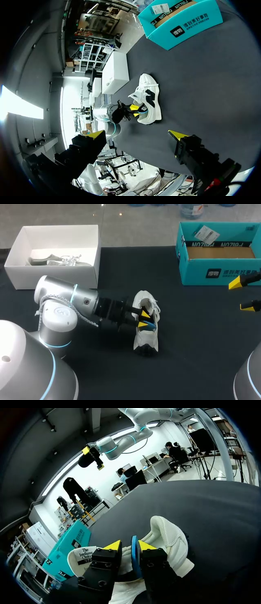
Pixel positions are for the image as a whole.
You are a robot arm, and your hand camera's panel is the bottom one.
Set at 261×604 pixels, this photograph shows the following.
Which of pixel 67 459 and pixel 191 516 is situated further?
pixel 67 459

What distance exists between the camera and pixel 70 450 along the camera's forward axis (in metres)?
2.02

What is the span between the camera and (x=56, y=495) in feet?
8.04

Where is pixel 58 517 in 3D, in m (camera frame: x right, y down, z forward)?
(-2.925, 0.388, 2.599)

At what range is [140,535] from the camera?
0.28 metres

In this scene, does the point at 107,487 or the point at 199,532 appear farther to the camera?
the point at 107,487

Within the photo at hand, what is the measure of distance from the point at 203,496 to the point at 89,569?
0.34 meters

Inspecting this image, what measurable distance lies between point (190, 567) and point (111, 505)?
3180 mm

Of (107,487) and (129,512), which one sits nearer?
(129,512)

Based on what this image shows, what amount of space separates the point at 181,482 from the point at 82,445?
132.24 inches

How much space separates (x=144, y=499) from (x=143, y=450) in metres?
3.54

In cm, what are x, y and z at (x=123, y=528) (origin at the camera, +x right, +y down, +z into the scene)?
(-2.8, 9.5, 39.1)

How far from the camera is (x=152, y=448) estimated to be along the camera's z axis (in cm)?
313.3

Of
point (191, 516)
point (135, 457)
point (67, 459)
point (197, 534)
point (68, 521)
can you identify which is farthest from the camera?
point (135, 457)

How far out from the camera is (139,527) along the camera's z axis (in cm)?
32.9

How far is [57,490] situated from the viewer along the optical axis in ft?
8.00

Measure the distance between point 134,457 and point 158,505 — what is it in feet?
11.04

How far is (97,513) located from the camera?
3096 millimetres

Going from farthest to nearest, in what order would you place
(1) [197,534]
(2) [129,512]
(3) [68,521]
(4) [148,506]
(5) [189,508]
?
(3) [68,521], (2) [129,512], (4) [148,506], (5) [189,508], (1) [197,534]

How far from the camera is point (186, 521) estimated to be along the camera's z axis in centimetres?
20.2

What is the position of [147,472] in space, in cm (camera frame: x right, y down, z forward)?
(67.6, -139.3, 315.4)

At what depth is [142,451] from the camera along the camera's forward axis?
307.0 centimetres

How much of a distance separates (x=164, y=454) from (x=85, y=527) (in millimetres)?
3833
